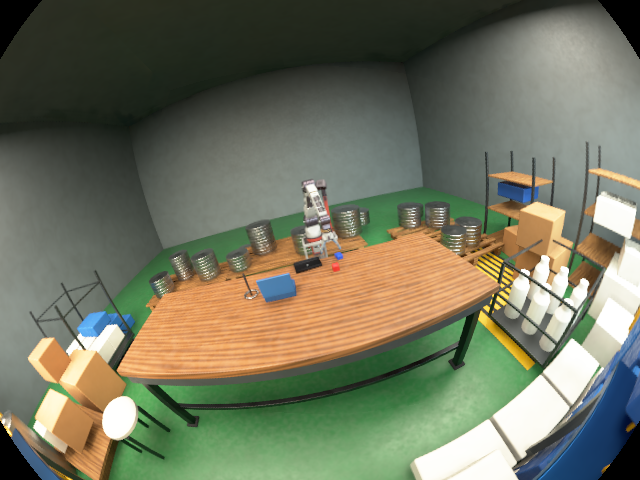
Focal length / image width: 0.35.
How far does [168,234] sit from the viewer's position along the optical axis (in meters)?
6.40

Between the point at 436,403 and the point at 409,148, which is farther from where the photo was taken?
the point at 409,148

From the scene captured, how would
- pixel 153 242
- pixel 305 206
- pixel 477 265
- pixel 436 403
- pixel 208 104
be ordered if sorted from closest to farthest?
pixel 436 403 < pixel 305 206 < pixel 477 265 < pixel 208 104 < pixel 153 242

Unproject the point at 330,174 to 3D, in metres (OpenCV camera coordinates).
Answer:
(0.325, -2.025, 6.639)

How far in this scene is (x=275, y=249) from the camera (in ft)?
13.17

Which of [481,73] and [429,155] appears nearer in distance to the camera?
[481,73]

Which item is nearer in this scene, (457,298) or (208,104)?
(457,298)

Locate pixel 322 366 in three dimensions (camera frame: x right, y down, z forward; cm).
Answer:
(1.3, 65.2, 101.4)

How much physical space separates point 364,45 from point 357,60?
3.827 ft

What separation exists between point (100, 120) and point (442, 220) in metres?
8.63

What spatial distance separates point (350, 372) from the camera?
65.77 inches

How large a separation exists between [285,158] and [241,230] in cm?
253.4

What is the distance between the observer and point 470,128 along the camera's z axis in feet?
13.60

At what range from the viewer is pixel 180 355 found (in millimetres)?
1029

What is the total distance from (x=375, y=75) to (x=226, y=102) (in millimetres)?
4750

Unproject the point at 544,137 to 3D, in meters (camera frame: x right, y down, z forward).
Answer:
(4.128, -1.885, 2.226)

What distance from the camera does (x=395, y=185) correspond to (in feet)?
23.26

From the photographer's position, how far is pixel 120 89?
2634 mm

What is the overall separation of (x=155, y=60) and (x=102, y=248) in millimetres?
4457

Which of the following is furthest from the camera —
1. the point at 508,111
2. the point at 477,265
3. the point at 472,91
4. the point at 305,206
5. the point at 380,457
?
the point at 472,91

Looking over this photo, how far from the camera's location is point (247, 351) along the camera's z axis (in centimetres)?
104.3

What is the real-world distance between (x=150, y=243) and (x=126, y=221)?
127.1 centimetres

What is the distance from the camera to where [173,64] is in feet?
9.55
